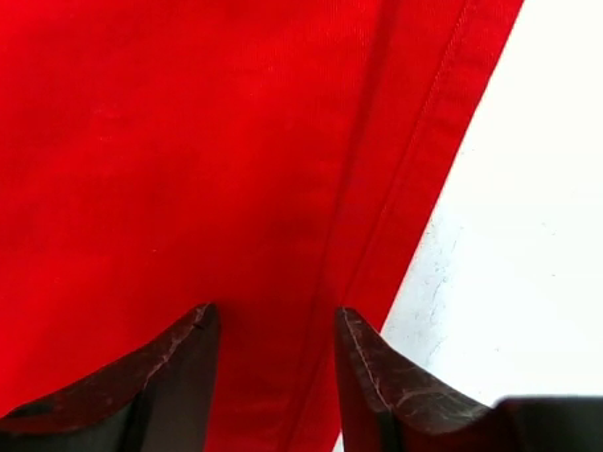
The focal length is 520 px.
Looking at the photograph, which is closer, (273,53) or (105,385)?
(105,385)

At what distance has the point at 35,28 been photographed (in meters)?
0.124

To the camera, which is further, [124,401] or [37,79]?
[37,79]

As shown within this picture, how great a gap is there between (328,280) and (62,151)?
0.256 feet

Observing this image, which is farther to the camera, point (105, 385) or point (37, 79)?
point (37, 79)

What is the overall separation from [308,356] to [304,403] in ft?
0.057

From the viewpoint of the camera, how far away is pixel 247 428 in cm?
16.0

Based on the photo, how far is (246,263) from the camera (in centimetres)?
14.2

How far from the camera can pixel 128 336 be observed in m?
0.145

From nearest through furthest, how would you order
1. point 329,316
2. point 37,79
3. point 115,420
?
1. point 115,420
2. point 37,79
3. point 329,316

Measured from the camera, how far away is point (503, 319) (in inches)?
6.52

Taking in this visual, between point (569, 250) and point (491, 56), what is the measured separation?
0.064 m

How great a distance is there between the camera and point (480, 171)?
149 mm

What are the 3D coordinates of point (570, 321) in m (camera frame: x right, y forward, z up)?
(0.087, 0.167, -0.031)

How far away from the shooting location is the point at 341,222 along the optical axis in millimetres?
143

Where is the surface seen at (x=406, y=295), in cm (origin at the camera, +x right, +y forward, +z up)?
(3.3, 16.1, -2.2)

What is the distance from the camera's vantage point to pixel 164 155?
0.436 feet

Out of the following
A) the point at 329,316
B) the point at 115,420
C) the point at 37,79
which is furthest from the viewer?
the point at 329,316

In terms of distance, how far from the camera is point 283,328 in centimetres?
15.0

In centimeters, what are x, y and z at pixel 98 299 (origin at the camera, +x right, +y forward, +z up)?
(-5.6, 14.2, -2.0)

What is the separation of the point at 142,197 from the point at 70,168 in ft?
0.062

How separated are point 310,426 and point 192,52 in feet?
0.380

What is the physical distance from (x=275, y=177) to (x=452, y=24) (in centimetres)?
5.8
